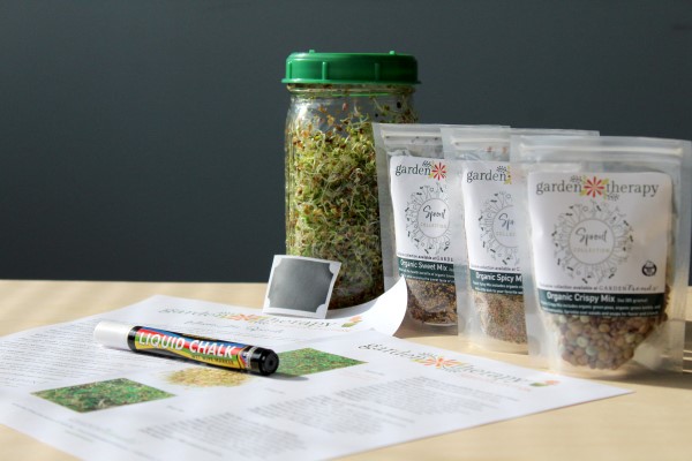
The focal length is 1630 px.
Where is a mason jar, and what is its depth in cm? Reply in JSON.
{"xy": [340, 159], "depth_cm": 115.7}
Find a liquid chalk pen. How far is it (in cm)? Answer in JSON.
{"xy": [186, 347], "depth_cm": 98.6}
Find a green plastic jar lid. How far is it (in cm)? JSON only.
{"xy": [351, 68], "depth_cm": 114.7}
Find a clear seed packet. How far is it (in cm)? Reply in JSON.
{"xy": [603, 251], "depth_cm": 94.9}
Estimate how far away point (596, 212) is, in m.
0.950
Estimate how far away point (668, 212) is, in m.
0.952
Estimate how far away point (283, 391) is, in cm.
92.3
